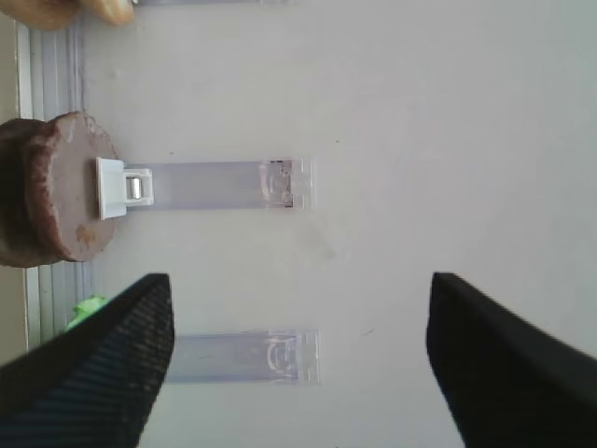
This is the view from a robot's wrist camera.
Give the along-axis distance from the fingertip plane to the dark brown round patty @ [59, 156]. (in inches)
5.4 inches

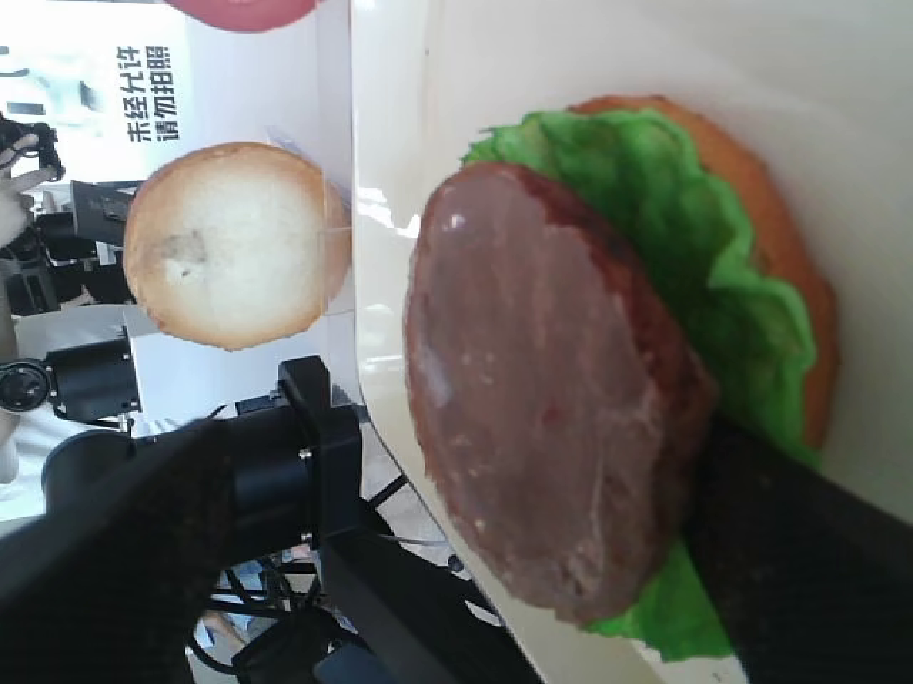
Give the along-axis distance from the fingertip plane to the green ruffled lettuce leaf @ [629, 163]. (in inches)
1.1 inches

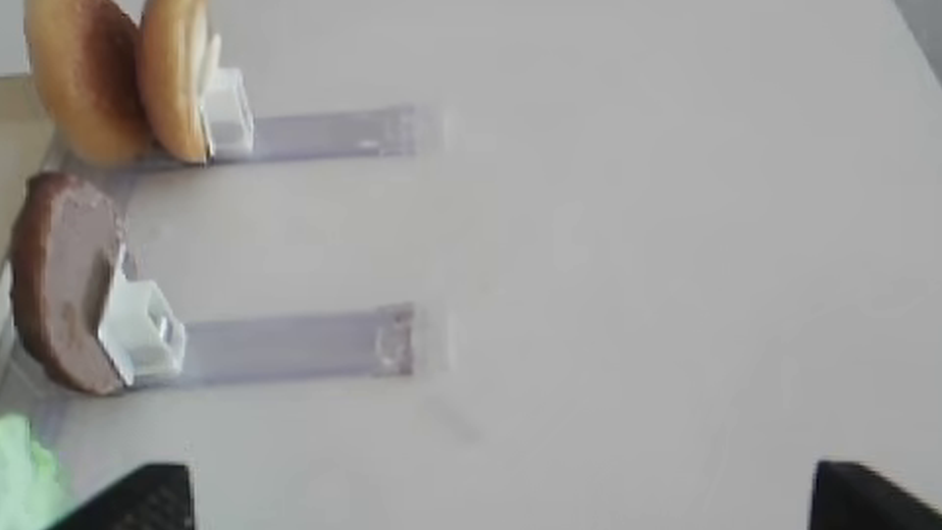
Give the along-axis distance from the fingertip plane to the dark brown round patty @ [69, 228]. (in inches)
9.9 inches

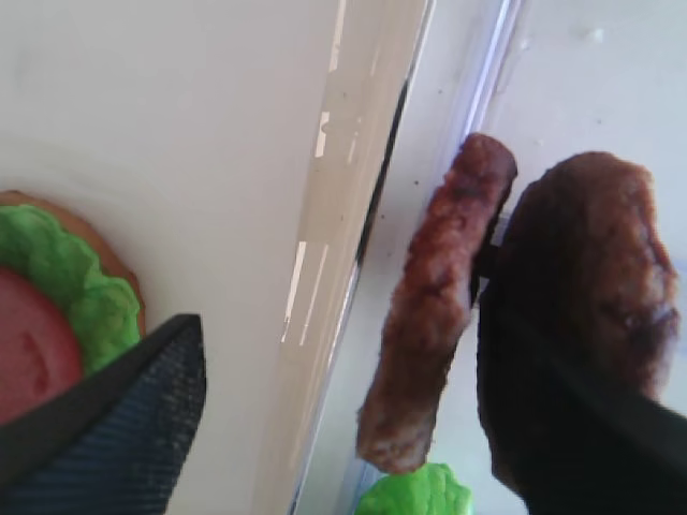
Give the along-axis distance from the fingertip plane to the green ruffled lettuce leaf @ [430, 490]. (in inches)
1.6 inches

